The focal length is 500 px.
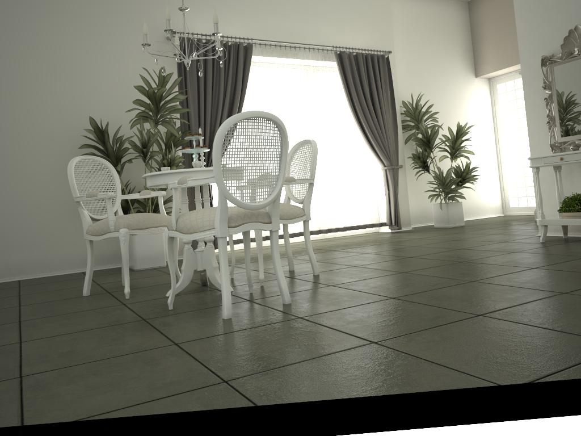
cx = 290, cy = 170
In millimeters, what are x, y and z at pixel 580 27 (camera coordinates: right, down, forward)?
(2757, -1358, 4758)

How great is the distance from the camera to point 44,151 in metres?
5.28

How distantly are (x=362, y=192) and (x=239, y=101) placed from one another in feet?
7.29

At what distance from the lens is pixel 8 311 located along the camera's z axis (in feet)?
10.8

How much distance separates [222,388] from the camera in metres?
1.58

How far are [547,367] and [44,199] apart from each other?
5010mm

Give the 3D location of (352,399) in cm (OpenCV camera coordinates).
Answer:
(21, 76, 166)

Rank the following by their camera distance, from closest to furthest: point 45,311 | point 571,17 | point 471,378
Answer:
point 471,378 → point 45,311 → point 571,17

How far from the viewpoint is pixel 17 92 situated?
521 centimetres

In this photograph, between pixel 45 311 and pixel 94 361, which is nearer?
pixel 94 361

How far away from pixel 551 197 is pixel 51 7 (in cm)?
566

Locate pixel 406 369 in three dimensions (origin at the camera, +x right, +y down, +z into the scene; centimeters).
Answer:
(37, 64, 162)

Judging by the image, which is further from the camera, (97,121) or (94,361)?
(97,121)

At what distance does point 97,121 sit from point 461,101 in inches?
240

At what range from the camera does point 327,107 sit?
22.7ft

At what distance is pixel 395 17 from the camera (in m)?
8.21

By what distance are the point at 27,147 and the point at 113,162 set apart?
0.95 metres

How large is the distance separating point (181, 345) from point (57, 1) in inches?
186

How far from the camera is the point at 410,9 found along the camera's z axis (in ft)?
27.5

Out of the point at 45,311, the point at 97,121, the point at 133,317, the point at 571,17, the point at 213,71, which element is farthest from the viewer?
the point at 213,71

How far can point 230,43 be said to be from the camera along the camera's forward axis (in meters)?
6.42

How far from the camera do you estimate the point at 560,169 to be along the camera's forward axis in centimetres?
487

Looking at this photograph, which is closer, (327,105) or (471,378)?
(471,378)
